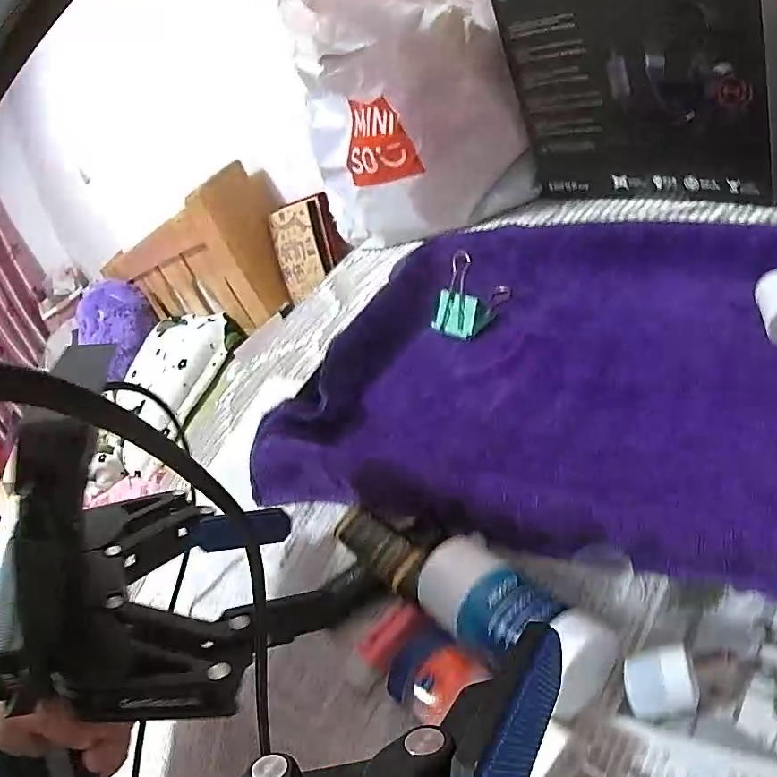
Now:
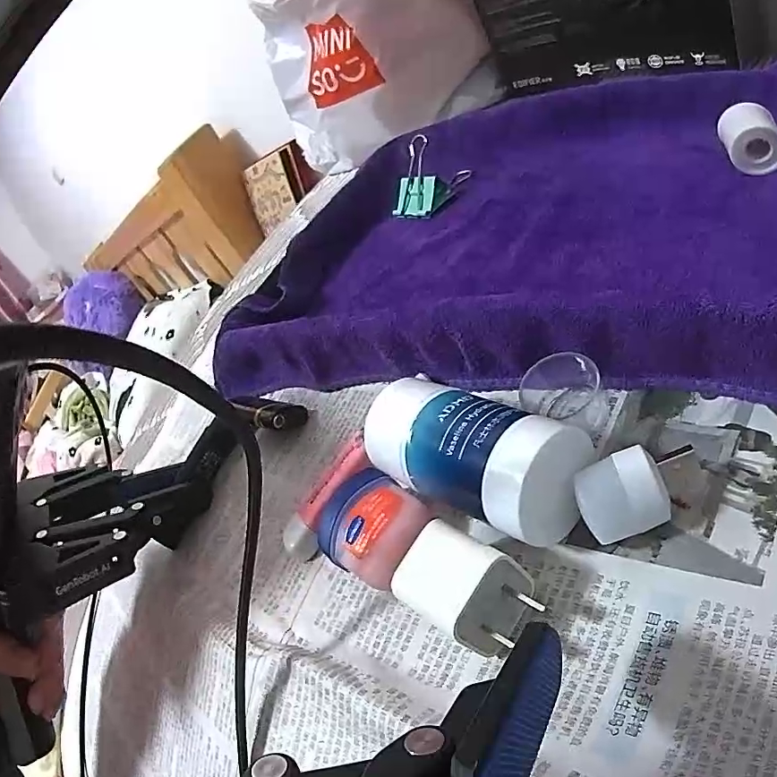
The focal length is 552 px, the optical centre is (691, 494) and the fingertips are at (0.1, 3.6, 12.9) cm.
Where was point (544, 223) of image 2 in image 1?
[586, 377]
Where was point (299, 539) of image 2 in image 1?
[363, 677]
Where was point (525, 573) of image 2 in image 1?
[581, 739]
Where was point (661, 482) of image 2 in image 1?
[703, 683]
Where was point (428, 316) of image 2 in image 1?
[481, 484]
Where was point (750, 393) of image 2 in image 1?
[776, 595]
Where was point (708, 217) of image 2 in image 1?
[743, 396]
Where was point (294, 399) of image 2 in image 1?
[336, 515]
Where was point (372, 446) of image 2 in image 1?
[426, 601]
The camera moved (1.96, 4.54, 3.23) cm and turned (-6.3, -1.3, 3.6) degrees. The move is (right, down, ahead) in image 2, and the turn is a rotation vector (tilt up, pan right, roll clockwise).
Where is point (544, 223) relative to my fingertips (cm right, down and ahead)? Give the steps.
Match in image 1: (586, 377)
Lens distortion: too large to triangulate
Depth ≈ 24.5 cm
Right of the camera ≈ -7.4 cm
Down from the camera ≈ -13.6 cm
From the fingertips = (right, down, depth) - fingertips = (-7.4, -13.6, 24.5) - (0.1, 3.6, 12.9) = (-7.5, -17.2, 11.6) cm
Is that point where the fingertips would close? no
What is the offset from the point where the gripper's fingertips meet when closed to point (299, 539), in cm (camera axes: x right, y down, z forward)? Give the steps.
Match in image 1: (363, 677)
Lens distortion: too large to triangulate
Depth ≈ 17.1 cm
Right of the camera ≈ -15.0 cm
Down from the camera ≈ 1.7 cm
From the fingertips = (right, down, depth) - fingertips = (-15.0, 1.7, 17.1) - (0.1, 3.6, 12.9) = (-15.1, -1.9, 4.2) cm
Is that point where the fingertips would close? no
